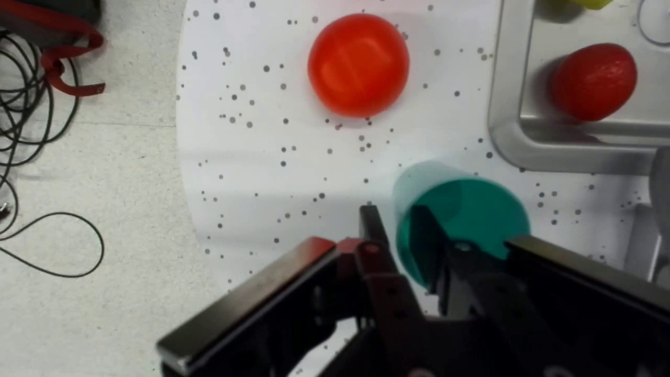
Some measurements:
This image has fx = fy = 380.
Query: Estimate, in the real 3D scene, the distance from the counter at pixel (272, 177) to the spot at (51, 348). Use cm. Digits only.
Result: 100.9
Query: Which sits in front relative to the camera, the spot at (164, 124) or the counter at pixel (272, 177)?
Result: counter at pixel (272, 177)
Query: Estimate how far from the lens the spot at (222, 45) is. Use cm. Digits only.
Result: 19.7
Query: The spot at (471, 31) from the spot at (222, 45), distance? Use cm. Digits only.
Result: 12.4
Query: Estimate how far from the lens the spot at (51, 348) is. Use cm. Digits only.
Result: 90.1
